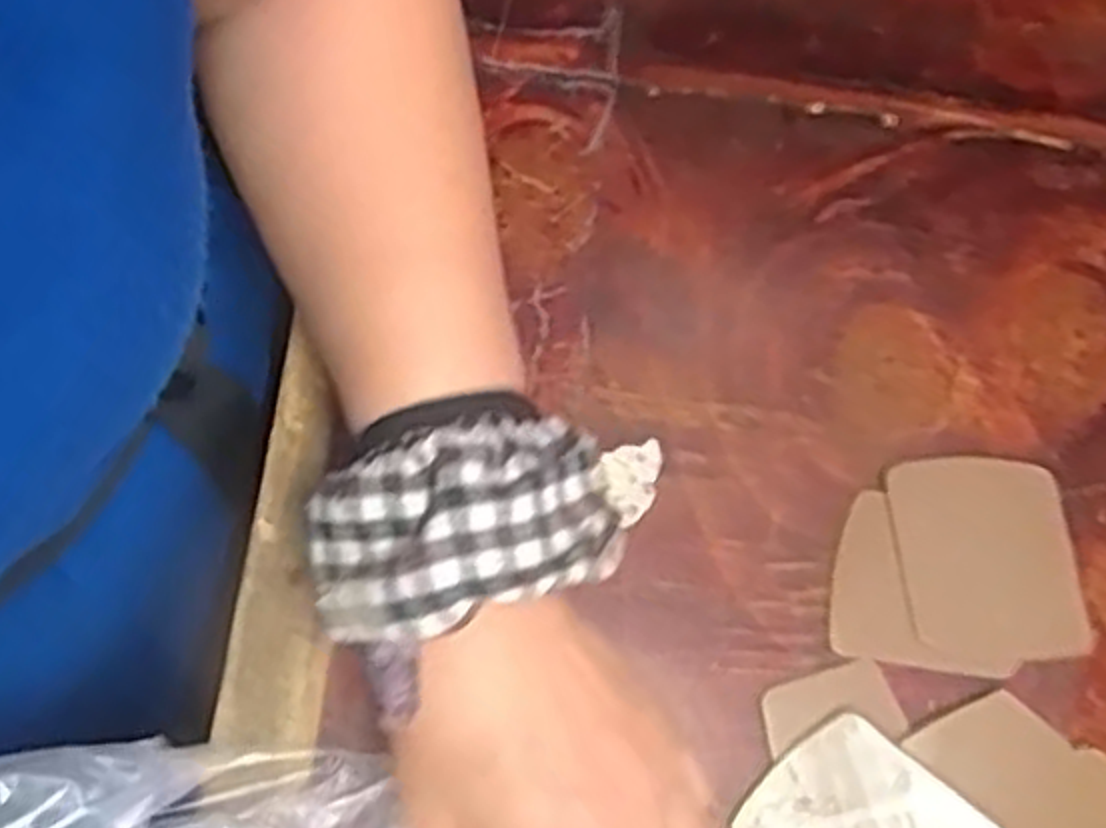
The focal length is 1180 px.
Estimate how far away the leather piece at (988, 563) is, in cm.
40.4
